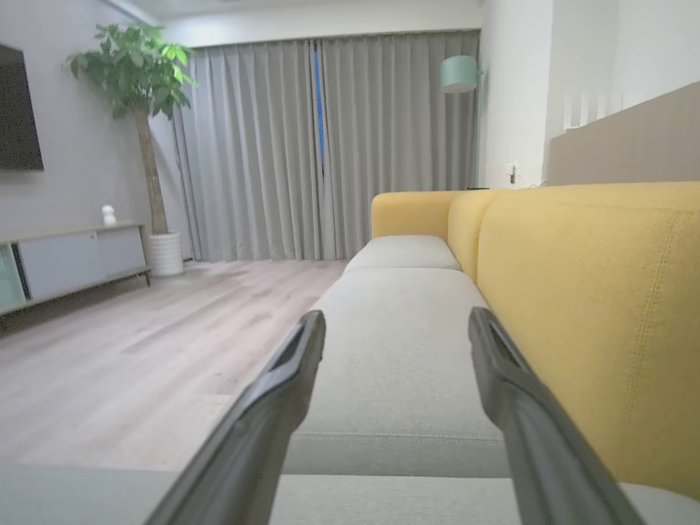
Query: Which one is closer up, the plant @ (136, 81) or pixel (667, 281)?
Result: pixel (667, 281)
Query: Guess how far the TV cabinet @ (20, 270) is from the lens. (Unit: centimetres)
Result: ~201.5 cm
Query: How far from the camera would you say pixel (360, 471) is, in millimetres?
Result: ~484 mm
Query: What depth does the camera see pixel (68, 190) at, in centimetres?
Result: ~268.7 cm
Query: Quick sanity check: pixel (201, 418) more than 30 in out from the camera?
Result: yep
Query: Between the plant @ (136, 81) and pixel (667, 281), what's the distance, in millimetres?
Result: ~3438 mm
